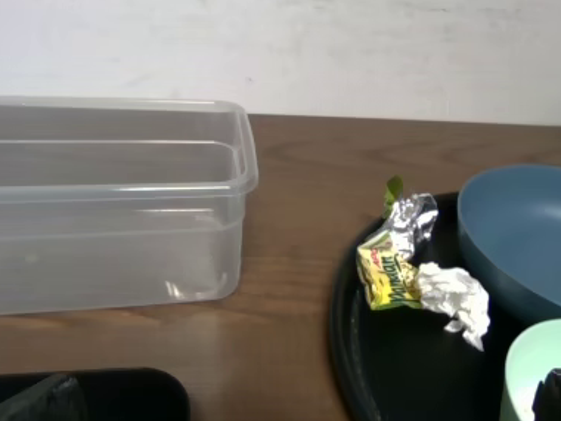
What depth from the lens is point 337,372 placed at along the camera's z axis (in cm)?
28.2

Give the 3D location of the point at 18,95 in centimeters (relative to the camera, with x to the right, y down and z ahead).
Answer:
(-30.8, -13.5, 58.8)

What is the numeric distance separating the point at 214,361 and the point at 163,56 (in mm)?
402

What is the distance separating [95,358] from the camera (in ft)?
0.955

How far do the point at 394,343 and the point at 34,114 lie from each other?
0.308 metres

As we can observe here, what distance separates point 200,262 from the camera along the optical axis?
1.023ft

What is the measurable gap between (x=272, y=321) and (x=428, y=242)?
16.1 cm

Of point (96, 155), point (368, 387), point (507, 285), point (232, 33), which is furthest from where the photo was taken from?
point (232, 33)

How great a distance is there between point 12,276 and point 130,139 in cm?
13.5

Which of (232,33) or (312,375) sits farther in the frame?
(232,33)

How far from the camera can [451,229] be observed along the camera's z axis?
0.421 meters

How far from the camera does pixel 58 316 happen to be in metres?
0.316

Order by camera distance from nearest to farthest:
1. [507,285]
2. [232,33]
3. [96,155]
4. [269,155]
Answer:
[507,285] < [96,155] < [269,155] < [232,33]

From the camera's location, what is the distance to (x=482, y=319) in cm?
30.5

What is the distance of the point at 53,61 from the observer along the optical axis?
57.0 cm

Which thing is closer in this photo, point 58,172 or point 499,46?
point 58,172

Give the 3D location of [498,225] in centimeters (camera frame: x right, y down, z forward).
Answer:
(19.0, 1.3, 40.6)

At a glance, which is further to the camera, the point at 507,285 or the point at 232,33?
the point at 232,33

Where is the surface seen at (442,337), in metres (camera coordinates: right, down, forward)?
(0.109, 0.086, 0.313)

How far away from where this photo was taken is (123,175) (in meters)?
0.396

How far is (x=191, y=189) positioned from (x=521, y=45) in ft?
1.689

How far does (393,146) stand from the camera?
56.4 centimetres
